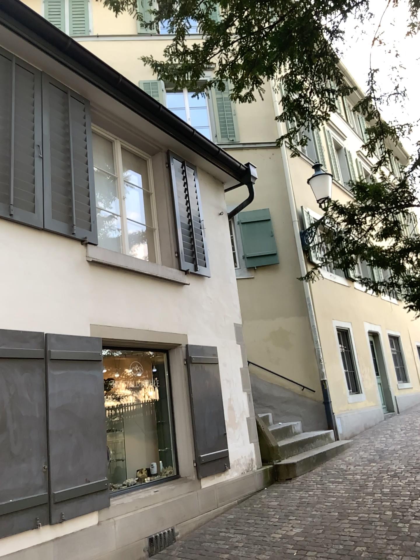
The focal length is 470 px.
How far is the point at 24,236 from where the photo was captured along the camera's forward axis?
393 cm

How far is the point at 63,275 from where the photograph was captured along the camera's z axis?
4.20 m

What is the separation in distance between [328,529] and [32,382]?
116 inches

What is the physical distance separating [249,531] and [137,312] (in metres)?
2.39

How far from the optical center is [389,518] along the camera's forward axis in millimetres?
4406

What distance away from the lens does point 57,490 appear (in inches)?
140

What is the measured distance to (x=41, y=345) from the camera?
3.74 meters

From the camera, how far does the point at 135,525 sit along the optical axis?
13.7 feet

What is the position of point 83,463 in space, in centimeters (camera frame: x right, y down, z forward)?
(-104, 151, 382)

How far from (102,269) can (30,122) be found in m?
1.48

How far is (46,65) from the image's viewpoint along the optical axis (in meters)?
4.45

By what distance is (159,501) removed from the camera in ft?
14.8

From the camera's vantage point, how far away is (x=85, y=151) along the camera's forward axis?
4789 mm

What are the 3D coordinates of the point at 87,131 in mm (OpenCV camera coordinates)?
(-1285, -1534, 4895)

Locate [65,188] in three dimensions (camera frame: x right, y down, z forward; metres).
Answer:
(-1.37, -0.85, 4.44)

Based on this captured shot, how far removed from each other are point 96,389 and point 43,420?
588mm
